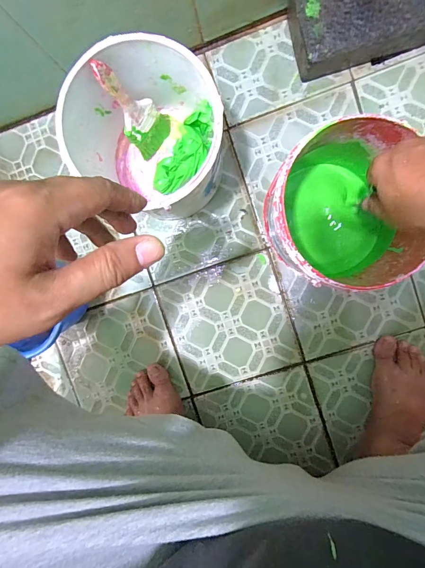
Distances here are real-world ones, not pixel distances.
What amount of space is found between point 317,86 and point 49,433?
23.01 inches

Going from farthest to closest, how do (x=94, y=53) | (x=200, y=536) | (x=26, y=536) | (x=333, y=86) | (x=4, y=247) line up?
(x=333, y=86), (x=94, y=53), (x=200, y=536), (x=26, y=536), (x=4, y=247)

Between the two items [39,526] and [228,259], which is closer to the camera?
[39,526]

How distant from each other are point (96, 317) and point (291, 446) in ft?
1.359

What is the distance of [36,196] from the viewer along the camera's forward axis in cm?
14.9

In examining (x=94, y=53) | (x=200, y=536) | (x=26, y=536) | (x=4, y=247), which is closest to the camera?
(x=4, y=247)

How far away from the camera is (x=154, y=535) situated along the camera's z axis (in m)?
0.248

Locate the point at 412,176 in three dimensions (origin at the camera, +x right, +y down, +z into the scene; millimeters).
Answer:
(160, -86, 262)

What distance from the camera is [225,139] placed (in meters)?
0.535

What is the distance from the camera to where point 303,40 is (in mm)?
466

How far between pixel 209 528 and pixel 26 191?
27.2cm

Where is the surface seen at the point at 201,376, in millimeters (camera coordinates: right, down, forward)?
(-19, 164, 580)

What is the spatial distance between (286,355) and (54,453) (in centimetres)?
39.0

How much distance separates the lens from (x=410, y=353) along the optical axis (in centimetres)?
52.8

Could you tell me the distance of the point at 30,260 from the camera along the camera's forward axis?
0.143 m

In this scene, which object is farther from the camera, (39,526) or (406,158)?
(406,158)

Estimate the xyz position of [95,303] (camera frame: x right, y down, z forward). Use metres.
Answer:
(-0.205, 0.034, 0.577)

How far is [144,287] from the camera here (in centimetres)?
56.8

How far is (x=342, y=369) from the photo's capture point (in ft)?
1.826

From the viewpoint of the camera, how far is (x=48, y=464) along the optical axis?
10.03 inches

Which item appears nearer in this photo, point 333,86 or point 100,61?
point 100,61

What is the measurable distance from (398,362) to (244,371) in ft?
0.809

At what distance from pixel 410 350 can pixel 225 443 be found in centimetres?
33.8
